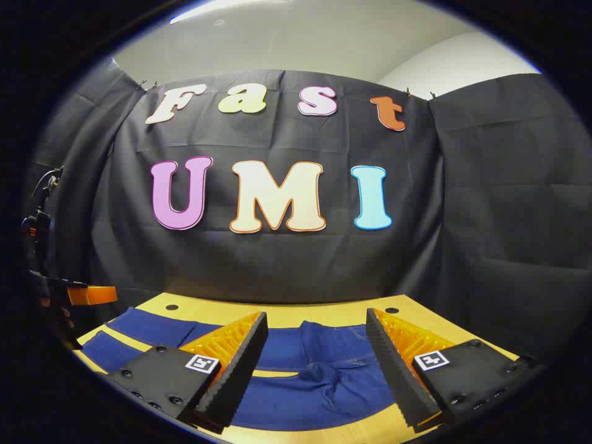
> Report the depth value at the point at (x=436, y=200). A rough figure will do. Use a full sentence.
The point at (x=436, y=200) lies at roughly 87 centimeters from the camera.
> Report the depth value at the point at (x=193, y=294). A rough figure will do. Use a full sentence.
The point at (x=193, y=294) lies at roughly 74 centimeters from the camera.
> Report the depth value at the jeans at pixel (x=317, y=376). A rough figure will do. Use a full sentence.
The jeans at pixel (x=317, y=376) lies at roughly 28 centimeters from the camera.
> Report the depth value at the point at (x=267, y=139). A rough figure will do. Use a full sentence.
The point at (x=267, y=139) lies at roughly 78 centimeters from the camera.
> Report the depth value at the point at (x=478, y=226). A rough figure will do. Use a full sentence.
The point at (x=478, y=226) lies at roughly 66 centimeters from the camera.
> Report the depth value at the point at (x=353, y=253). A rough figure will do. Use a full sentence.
The point at (x=353, y=253) lies at roughly 79 centimeters from the camera.
